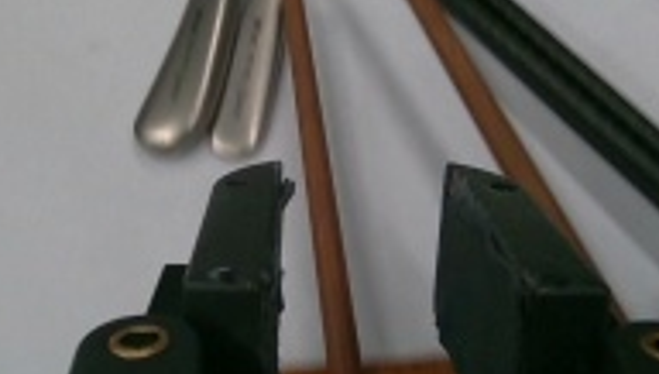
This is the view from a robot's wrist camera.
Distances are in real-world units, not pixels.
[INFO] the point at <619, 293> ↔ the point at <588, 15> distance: 2.8in
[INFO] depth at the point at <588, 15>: 7.2in
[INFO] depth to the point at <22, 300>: 6.1in
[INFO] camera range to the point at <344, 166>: 6.5in
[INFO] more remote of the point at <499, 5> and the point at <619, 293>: the point at <499, 5>
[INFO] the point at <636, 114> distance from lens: 6.2in
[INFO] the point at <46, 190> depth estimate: 6.7in
